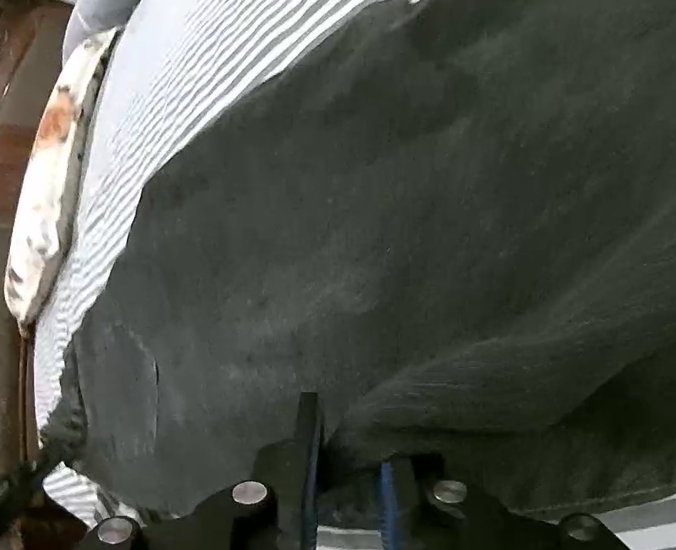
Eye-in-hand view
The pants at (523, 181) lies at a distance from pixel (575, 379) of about 5.7 cm.
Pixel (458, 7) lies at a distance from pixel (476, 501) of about 15.0 cm.
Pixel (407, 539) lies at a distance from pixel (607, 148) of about 10.9 cm.
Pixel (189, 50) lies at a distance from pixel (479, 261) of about 39.1 cm.
